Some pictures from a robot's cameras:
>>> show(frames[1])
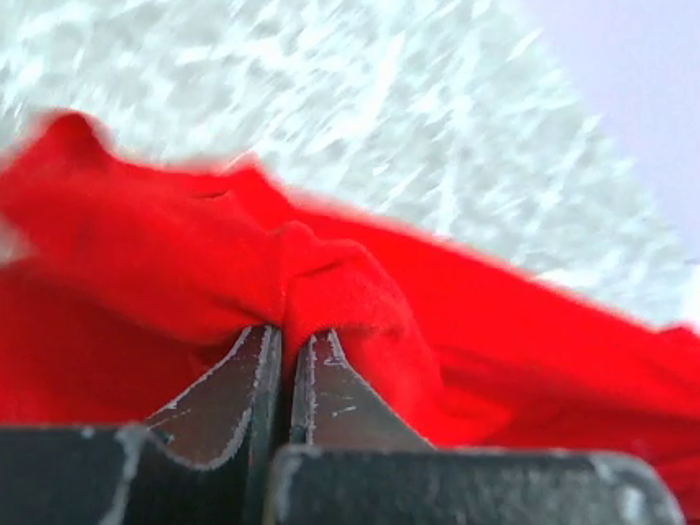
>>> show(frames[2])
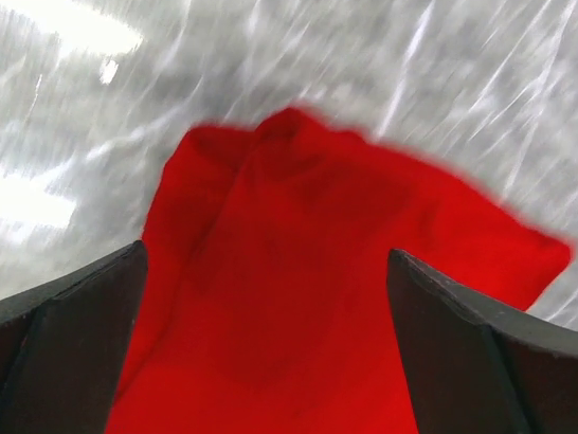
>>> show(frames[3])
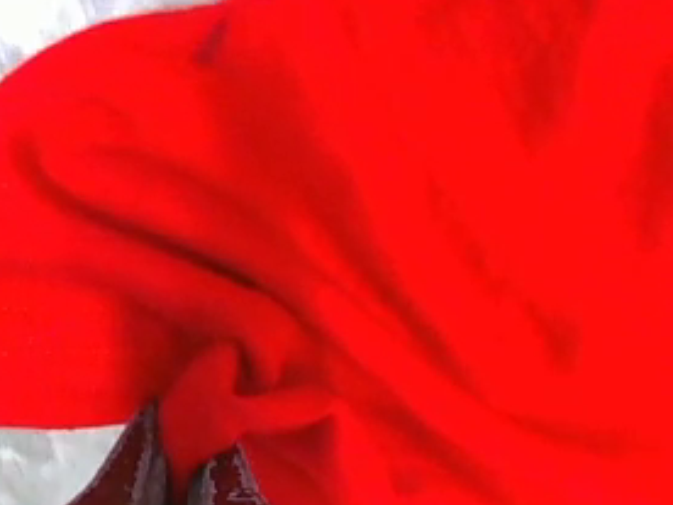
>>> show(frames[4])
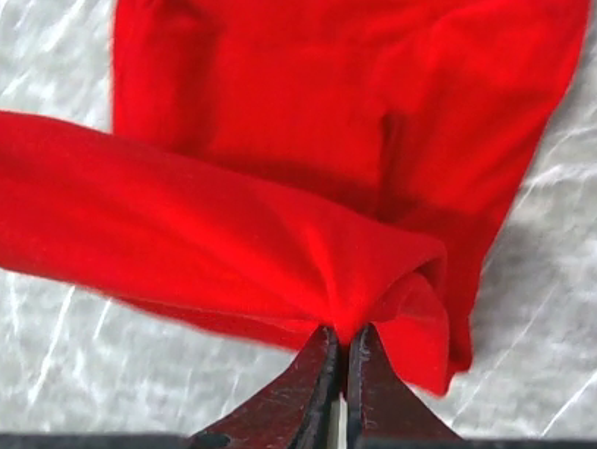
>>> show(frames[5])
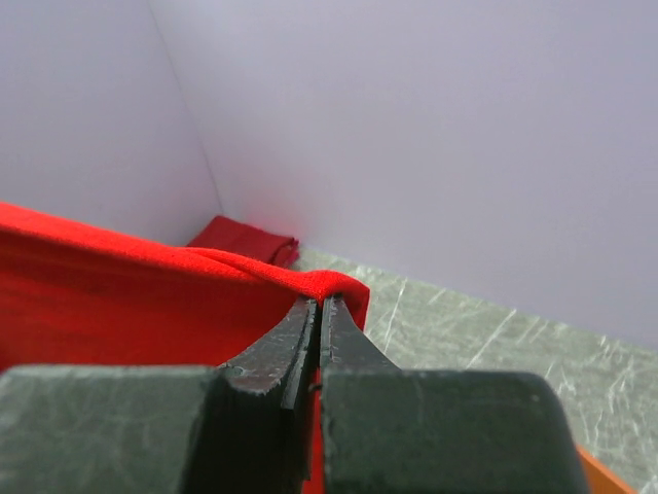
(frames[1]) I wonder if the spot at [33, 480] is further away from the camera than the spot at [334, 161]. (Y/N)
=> N.
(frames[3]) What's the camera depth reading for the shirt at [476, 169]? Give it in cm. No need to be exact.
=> 15cm.
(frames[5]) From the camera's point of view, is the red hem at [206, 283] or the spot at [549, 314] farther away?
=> The spot at [549, 314].
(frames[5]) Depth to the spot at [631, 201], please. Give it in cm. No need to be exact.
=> 60cm.
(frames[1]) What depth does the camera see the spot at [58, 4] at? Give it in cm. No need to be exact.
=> 37cm.
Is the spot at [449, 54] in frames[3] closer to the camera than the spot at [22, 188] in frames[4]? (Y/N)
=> Y.
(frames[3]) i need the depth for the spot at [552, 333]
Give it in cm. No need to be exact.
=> 15cm.
